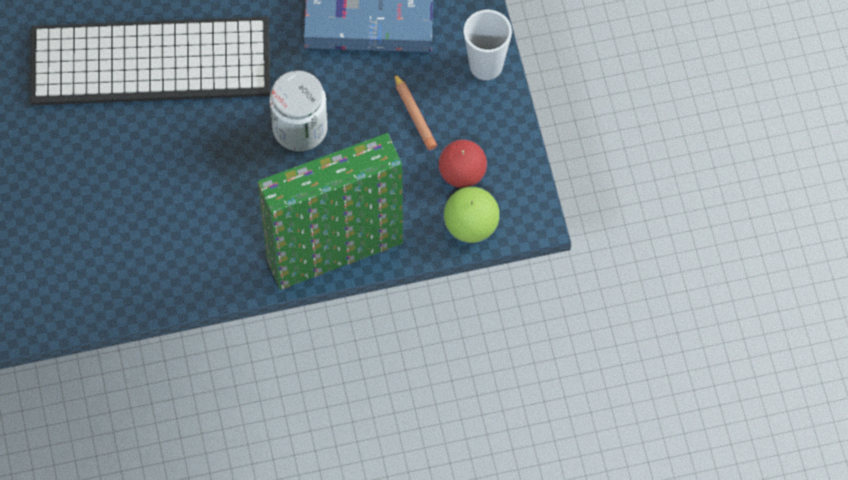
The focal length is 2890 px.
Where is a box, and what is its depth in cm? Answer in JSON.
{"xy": [332, 211], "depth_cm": 402.0}
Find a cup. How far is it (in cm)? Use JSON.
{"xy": [487, 43], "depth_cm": 432.5}
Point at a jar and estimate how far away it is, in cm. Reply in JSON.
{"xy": [298, 111], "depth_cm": 417.8}
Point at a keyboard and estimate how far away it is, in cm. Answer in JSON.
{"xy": [150, 61], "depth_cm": 432.5}
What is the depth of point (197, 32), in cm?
434.2
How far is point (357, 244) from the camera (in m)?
4.155
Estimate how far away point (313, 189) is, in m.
3.958
